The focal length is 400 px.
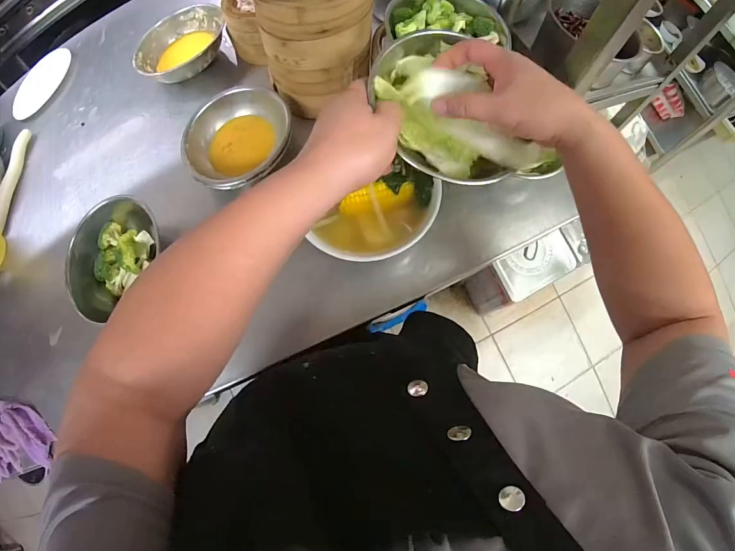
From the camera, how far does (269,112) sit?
0.499 m

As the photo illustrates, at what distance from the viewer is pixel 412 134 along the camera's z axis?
1.232ft

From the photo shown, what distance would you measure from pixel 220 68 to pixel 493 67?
492 mm

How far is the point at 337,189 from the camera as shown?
0.287 metres

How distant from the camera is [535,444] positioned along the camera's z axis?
20.0 centimetres

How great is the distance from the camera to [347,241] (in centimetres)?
44.0

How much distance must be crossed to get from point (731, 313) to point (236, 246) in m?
2.107

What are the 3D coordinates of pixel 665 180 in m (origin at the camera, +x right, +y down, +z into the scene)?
(1.323, -0.423, 1.358)

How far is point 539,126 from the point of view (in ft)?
0.894

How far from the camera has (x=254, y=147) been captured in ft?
1.725

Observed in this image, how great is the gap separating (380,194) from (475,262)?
0.168 m

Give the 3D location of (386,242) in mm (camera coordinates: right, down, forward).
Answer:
(21, -37, 440)

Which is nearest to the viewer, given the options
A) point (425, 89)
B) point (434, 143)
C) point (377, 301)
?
point (425, 89)

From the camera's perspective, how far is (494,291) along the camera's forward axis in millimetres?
1185

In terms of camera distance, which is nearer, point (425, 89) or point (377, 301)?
point (425, 89)

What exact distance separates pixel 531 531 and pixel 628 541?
1.97 inches

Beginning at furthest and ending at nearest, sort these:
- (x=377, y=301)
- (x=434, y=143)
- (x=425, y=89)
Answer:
(x=377, y=301)
(x=434, y=143)
(x=425, y=89)

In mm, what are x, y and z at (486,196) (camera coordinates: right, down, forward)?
(164, -109, 521)

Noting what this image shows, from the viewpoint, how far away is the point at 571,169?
0.293 m

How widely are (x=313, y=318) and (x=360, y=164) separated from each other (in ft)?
0.890

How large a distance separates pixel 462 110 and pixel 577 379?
1.211m

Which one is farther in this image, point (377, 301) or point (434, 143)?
point (377, 301)
